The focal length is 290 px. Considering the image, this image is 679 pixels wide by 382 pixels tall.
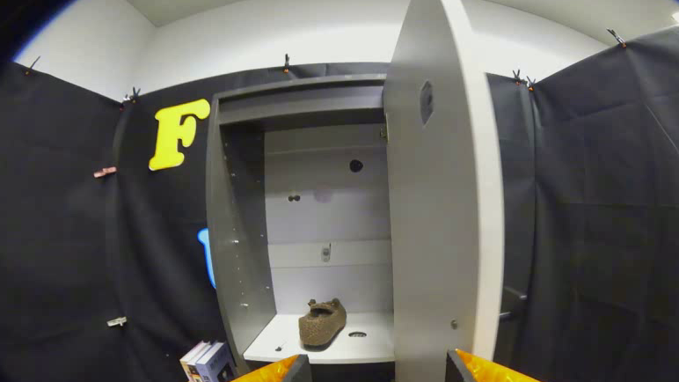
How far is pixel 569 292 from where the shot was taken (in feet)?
2.412

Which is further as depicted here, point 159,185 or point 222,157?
point 159,185

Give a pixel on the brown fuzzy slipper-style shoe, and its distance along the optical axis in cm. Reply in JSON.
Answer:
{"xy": [322, 321], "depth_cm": 53.6}

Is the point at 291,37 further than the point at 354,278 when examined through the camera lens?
Yes

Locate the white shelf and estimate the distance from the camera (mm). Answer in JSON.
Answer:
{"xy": [281, 343], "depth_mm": 528}

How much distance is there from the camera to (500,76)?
1019mm

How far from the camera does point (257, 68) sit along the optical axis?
1.048m

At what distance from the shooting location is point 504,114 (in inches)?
39.50

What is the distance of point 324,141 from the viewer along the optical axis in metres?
0.796

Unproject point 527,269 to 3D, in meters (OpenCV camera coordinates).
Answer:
(0.751, 0.340, 0.937)

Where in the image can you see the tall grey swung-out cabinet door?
(445,243)

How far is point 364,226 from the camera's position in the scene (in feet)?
2.478

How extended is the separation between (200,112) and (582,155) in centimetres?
141.0

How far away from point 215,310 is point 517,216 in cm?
121.4

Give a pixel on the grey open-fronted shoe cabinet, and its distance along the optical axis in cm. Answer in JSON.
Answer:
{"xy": [238, 233], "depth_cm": 60.5}

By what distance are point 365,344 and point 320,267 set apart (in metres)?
0.289

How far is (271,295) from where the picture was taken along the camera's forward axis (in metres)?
0.725

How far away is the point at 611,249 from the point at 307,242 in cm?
96.4

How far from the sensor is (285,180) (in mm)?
791

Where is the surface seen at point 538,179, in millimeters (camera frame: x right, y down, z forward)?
(789, -88, 963)
